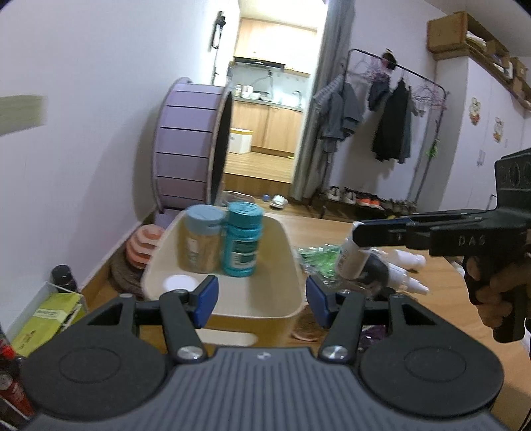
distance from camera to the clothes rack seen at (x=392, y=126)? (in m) Roughly 1.615m.
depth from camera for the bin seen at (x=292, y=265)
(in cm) It's roughly 25.4cm from the lens.
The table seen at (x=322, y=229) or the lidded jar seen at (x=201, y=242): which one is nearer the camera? The lidded jar is closer.
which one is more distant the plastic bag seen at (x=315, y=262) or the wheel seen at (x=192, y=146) The wheel sits farther back.
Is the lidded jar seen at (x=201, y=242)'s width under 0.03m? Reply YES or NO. NO
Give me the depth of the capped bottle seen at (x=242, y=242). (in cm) Somewhere near 30.2cm.
